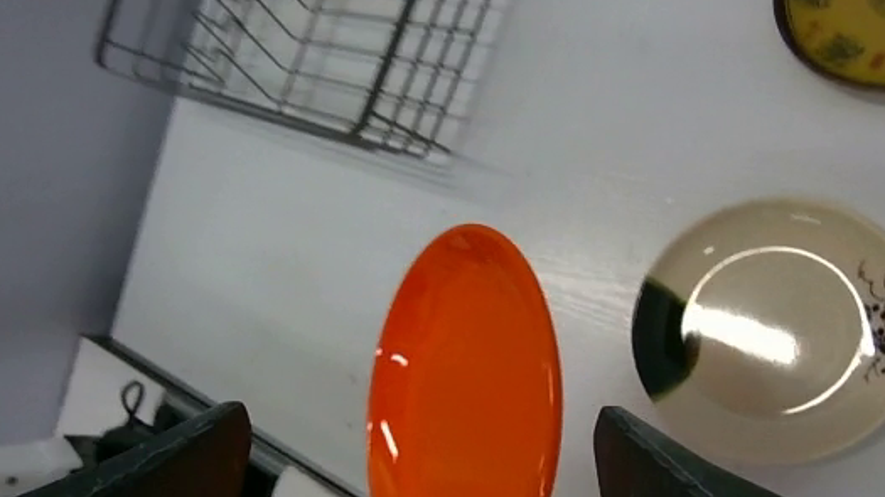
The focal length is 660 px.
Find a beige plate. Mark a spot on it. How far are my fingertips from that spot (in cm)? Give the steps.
Where the fingertips would meet: at (418, 419), depth ~ 14.9 cm
Beige plate: at (779, 314), depth ~ 38.0 cm
Forward = object depth - fingertip depth = 38.0 - 14.9 = 23.1 cm
Right of the fingertips ~ 19.9 cm
Down from the fingertips ~ -3.0 cm
Distance = sqrt(forward**2 + right**2 + down**2) = sqrt(23.1**2 + 19.9**2 + (-3.0)**2) = 30.6 cm
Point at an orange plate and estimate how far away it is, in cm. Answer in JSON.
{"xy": [466, 388], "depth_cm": 27.3}
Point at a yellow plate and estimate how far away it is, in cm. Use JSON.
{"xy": [870, 5], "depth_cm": 36.8}
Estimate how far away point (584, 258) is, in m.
0.46
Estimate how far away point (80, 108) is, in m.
0.74
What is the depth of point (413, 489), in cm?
29.6
